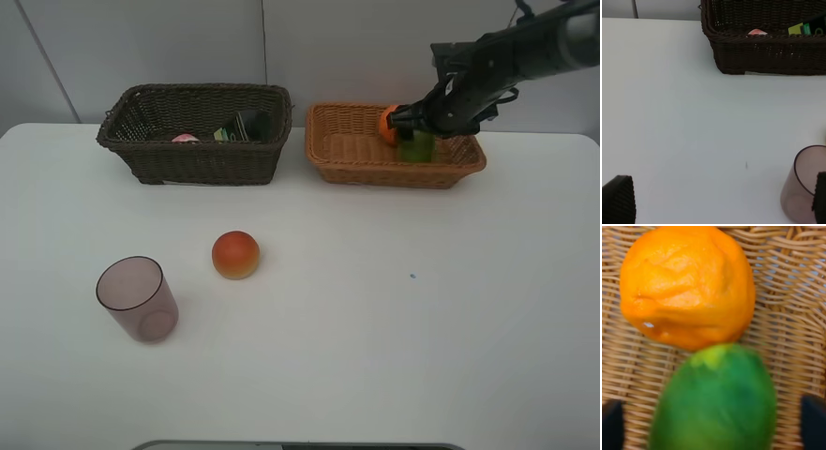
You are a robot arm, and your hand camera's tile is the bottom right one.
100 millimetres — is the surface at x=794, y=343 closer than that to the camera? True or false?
False
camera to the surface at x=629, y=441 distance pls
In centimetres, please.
Approximately 19.4 centimetres
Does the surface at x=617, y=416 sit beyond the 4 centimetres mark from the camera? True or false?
True
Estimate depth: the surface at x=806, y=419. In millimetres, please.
Approximately 114 millimetres
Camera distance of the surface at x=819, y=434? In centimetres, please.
Approximately 10.3 centimetres
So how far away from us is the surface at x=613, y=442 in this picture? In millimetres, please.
Approximately 106 millimetres
